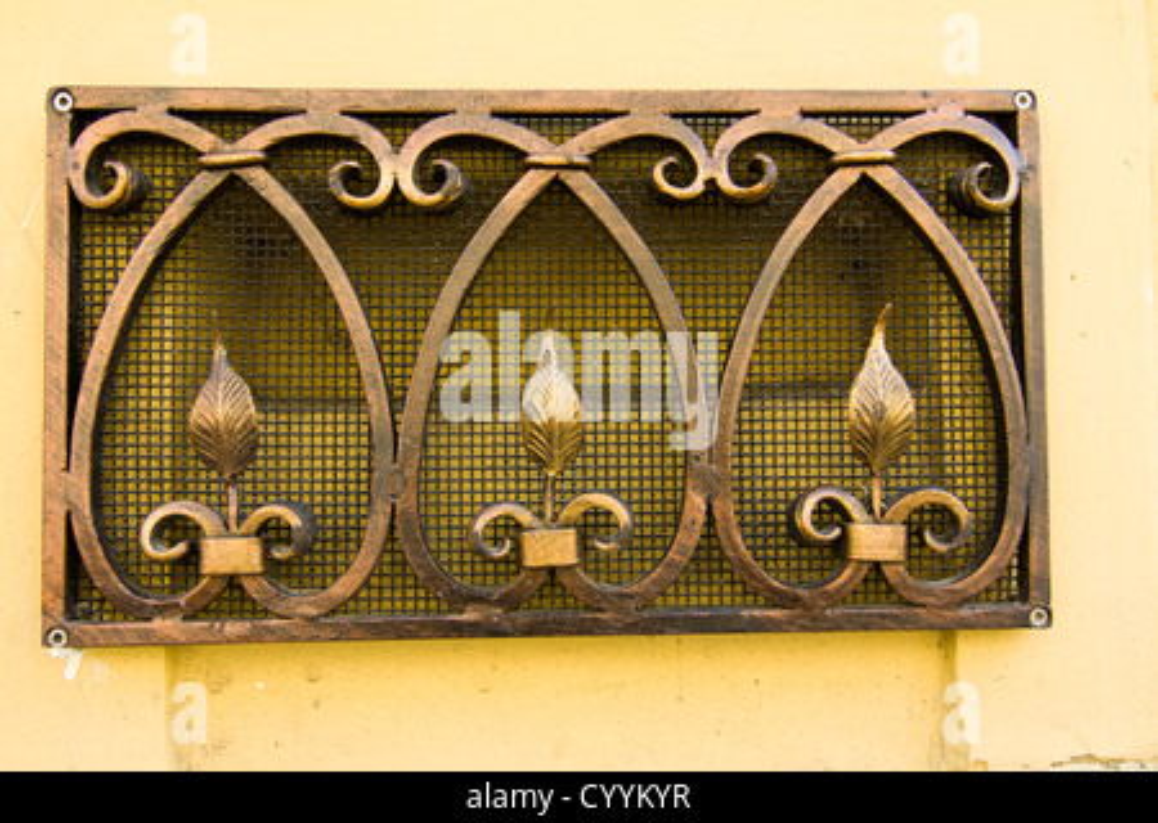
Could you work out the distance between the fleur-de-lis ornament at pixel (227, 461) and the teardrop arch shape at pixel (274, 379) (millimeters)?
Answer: 63 millimeters.
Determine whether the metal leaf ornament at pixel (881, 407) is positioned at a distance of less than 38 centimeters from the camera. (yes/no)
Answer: No.
